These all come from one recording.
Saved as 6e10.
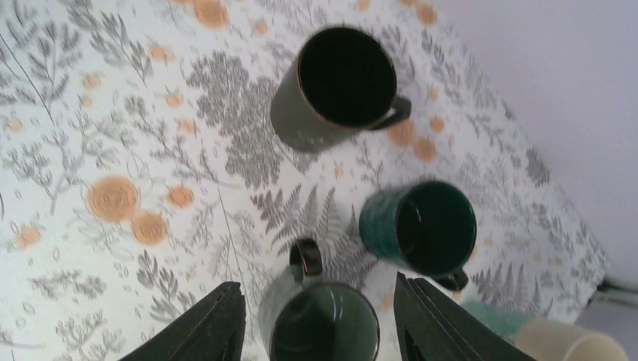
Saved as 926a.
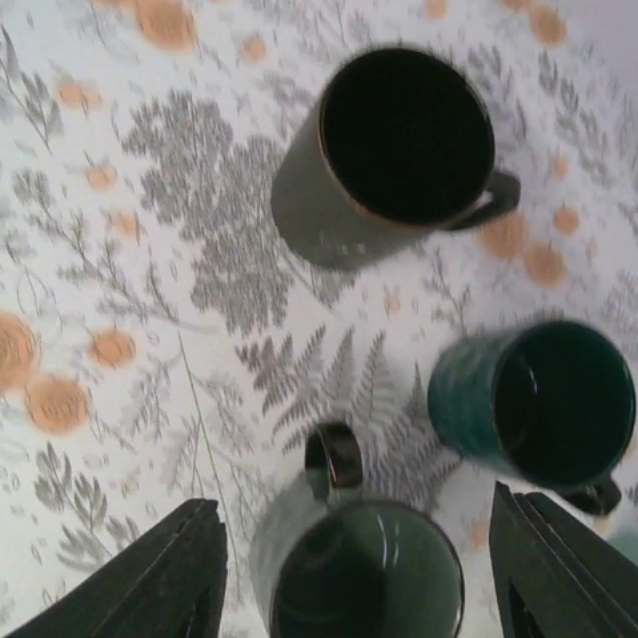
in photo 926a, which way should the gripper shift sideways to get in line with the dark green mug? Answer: right
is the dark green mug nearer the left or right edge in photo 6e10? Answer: right
